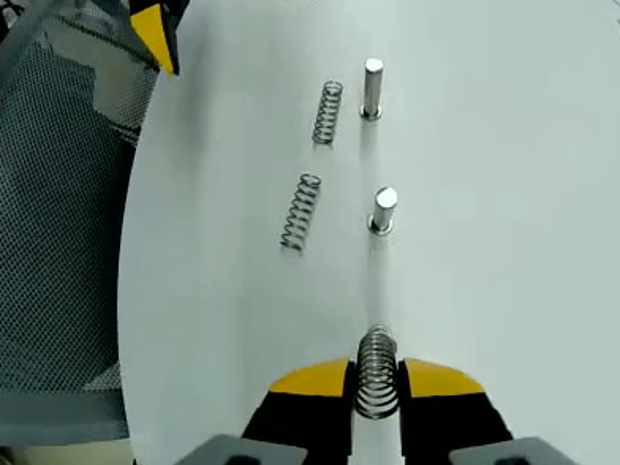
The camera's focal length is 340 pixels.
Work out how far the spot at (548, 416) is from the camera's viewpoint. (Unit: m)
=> Estimated at 0.174 m.
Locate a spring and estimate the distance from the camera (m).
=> (375, 366), 0.116 m
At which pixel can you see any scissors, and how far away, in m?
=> I can't find the scissors in this picture.
